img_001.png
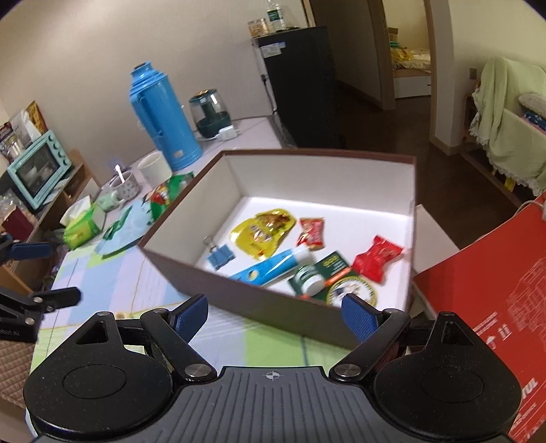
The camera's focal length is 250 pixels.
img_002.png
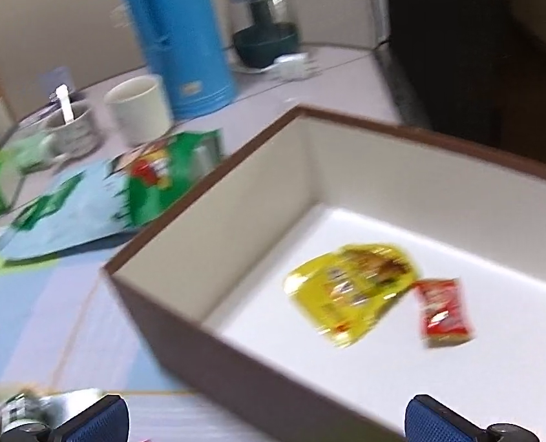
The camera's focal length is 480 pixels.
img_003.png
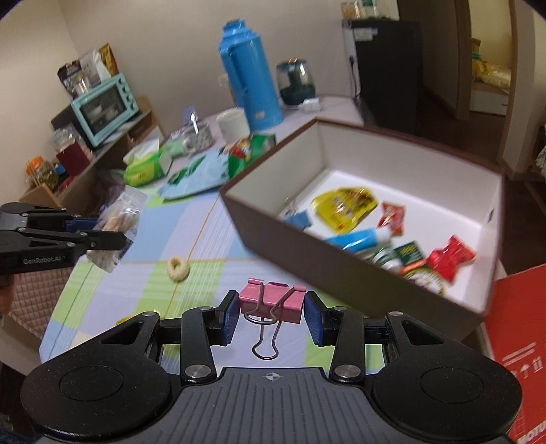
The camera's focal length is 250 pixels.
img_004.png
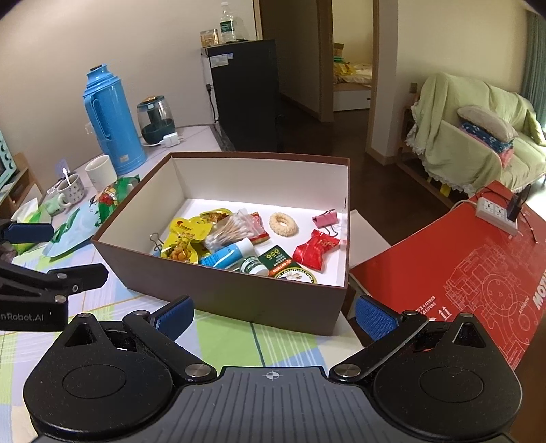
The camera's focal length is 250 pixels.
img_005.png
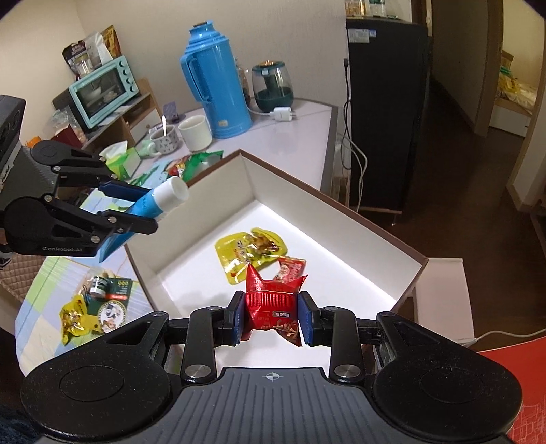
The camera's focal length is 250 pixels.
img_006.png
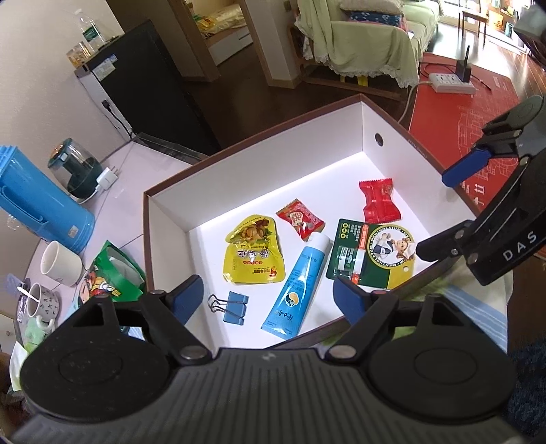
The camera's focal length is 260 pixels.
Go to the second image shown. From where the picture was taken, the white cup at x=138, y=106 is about 66.1cm away.
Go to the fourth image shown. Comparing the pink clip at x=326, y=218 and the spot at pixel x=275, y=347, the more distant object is the pink clip at x=326, y=218.
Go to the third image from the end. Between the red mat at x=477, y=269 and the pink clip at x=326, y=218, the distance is 39.8cm.
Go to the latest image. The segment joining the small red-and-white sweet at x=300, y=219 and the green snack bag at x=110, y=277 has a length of 30.2cm.
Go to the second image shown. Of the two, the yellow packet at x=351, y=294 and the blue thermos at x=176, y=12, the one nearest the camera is the yellow packet.
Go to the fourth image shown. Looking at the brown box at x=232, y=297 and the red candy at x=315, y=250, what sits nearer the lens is the brown box.
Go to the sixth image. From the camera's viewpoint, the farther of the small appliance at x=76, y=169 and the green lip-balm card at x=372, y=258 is the small appliance.
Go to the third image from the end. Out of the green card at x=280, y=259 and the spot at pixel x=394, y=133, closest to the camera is the green card at x=280, y=259.
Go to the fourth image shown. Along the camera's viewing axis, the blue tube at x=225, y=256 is 38.8cm out.
